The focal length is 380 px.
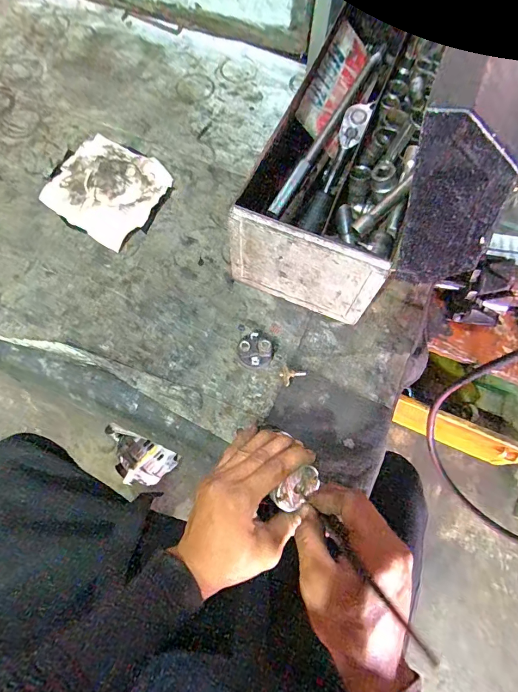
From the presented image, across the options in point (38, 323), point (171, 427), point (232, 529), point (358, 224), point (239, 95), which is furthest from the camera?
point (239, 95)

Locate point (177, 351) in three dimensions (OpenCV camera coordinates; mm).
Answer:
(-109, 8, 508)

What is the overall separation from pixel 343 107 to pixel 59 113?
48.1cm

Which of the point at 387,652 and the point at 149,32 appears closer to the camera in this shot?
the point at 387,652

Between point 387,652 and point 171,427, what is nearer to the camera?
point 387,652

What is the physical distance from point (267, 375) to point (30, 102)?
643mm

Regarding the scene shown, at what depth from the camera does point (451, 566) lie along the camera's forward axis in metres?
0.919

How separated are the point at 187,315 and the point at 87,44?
2.021 ft

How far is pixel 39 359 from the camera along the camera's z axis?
1.636ft

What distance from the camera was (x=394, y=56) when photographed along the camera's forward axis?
1.889 ft

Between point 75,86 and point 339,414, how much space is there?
2.390 feet

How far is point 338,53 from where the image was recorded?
0.562 metres

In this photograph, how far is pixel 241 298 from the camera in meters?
0.537

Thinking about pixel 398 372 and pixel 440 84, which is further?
pixel 440 84

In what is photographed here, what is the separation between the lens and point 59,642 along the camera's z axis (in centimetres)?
34.3

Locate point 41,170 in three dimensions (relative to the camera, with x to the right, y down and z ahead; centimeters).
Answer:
(-35.1, -28.3, 61.2)

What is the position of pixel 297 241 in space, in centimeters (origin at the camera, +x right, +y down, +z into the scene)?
(4.2, -11.4, 41.1)

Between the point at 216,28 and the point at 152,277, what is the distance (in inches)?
21.70

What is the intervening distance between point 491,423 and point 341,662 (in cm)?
86.3

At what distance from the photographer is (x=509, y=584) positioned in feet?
3.031

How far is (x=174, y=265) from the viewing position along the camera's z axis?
1.816 feet

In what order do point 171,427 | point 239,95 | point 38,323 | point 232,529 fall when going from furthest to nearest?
point 239,95 > point 38,323 > point 171,427 > point 232,529

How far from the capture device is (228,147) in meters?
0.638
